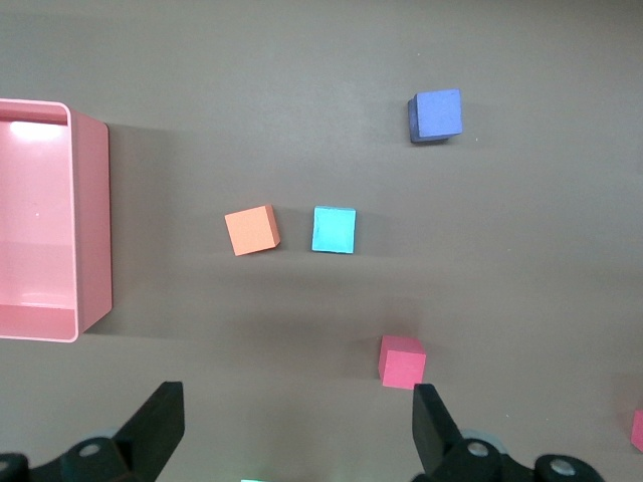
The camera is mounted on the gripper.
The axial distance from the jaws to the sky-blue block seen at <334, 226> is 388mm.
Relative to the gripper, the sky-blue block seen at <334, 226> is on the right.
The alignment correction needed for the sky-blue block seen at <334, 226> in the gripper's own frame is 23mm to the right and 55mm up.
